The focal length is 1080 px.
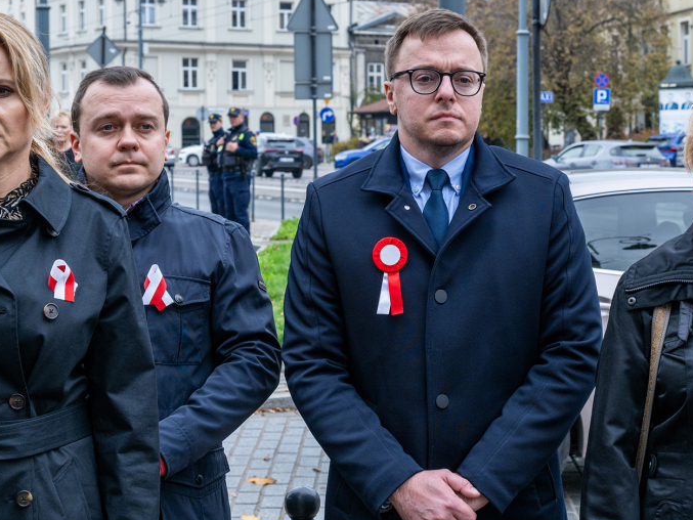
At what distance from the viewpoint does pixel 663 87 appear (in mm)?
39572

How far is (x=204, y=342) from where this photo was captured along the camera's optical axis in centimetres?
308

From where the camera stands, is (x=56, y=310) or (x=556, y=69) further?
(x=556, y=69)

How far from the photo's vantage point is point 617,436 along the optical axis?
8.37ft

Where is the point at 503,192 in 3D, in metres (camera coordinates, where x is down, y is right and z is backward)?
(-0.19, 0.43, -2.98)

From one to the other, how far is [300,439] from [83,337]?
470cm

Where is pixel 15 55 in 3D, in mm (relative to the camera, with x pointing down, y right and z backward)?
(-447, -723, -2380)

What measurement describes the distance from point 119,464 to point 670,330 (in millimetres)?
1317

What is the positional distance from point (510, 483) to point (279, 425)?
185 inches

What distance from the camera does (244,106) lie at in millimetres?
72575

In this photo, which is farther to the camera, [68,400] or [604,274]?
[604,274]

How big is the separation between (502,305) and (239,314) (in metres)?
0.75

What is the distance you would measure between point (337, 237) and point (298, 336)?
0.29 m

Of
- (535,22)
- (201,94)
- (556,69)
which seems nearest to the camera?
(535,22)

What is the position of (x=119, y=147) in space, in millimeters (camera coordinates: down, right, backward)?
(-325, -658, -3145)

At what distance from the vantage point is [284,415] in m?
7.65

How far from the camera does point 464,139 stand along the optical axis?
2988 mm

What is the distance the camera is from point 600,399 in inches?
102

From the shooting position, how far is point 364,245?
2955 mm

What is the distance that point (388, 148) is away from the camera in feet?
10.2

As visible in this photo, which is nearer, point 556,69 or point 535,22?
point 535,22

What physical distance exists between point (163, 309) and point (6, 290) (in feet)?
2.50

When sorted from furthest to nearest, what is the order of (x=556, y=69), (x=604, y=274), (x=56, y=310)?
(x=556, y=69) > (x=604, y=274) > (x=56, y=310)
